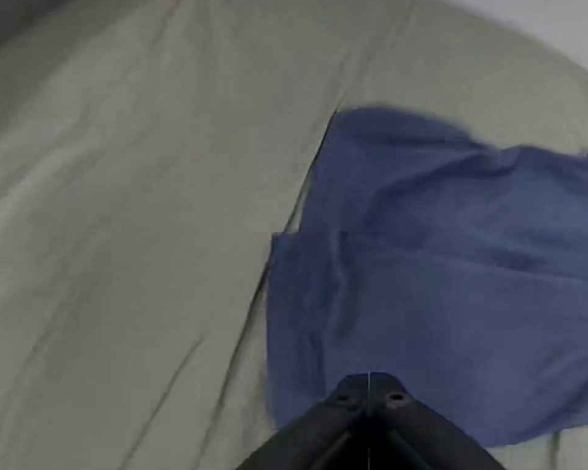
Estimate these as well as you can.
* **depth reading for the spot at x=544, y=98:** 48.3 centimeters
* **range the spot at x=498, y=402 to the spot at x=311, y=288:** 15.8 centimeters
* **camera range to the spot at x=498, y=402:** 19.8 centimeters
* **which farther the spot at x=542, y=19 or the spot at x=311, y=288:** The spot at x=542, y=19
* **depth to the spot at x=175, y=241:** 24.6 centimeters
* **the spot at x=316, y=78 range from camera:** 38.2 centimeters
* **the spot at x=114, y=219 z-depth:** 24.9 centimeters
